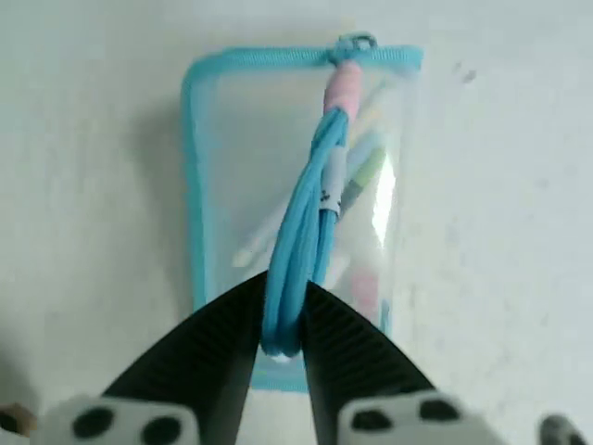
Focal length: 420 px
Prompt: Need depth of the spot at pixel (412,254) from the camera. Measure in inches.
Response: 11.4

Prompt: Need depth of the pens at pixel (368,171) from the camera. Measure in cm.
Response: 28.5

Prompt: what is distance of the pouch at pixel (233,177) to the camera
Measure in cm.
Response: 29.0

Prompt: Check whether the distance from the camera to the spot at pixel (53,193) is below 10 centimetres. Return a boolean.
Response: false

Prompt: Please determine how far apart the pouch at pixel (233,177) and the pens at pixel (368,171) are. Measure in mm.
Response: 94

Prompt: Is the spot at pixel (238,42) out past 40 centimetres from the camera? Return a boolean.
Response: false

